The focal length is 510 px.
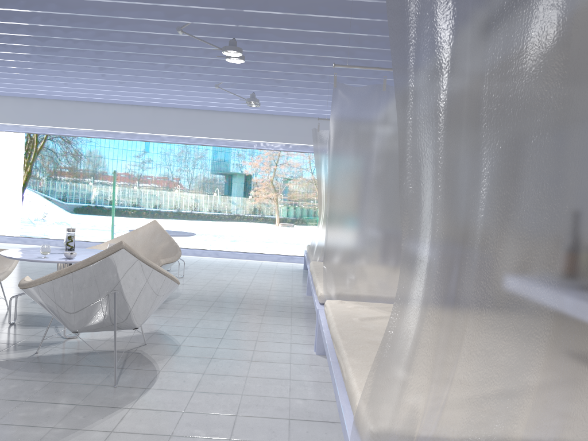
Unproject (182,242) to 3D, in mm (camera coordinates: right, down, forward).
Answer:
(-2259, 447, 10301)

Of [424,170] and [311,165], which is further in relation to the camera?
[311,165]

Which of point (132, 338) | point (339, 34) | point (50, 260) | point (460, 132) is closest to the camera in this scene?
point (460, 132)

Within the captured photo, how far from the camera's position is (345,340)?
7.76 feet

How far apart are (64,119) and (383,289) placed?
22.8ft

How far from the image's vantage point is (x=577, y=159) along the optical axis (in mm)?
1259

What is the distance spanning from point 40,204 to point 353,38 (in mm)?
8131

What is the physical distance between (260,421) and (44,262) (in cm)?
188

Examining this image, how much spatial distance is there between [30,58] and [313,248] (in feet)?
13.1

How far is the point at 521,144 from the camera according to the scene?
1.28 m

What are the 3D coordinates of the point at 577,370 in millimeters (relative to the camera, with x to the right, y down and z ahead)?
(731, 387, 1313)

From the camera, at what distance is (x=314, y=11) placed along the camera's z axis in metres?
3.87

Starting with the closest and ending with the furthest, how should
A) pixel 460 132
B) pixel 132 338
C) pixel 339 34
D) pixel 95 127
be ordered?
pixel 460 132
pixel 132 338
pixel 339 34
pixel 95 127

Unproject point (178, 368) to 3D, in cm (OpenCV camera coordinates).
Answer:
(-68, 87, 299)

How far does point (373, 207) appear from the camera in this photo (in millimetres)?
3486

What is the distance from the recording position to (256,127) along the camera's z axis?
8454mm

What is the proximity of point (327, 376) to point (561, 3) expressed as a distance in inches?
92.9

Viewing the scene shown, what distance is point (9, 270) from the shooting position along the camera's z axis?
13.2 feet

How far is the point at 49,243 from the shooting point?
8.65m

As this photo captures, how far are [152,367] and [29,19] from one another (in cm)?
346

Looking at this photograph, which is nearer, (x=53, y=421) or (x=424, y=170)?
(x=424, y=170)

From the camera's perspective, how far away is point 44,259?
3360 millimetres

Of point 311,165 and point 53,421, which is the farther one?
point 311,165
